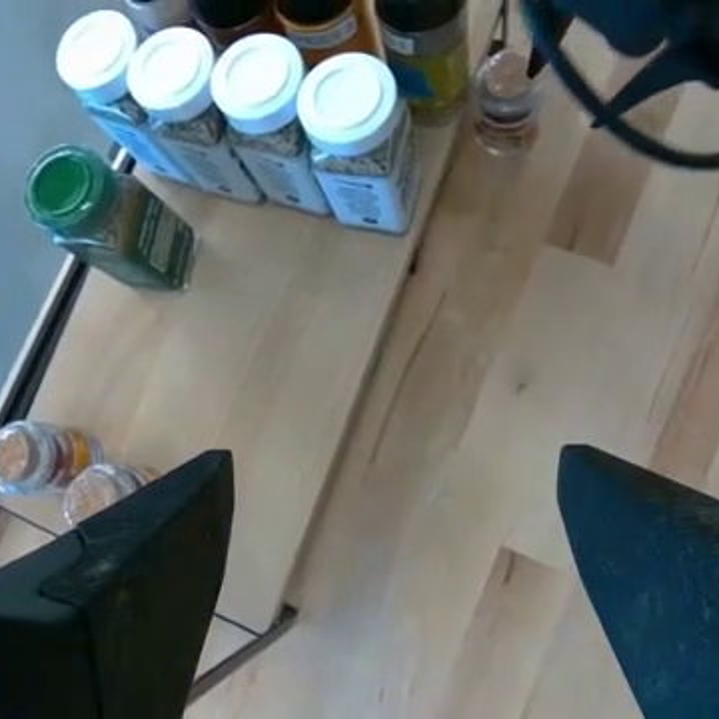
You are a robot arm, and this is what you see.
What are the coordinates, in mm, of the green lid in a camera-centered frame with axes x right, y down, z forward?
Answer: (-123, -89, 305)
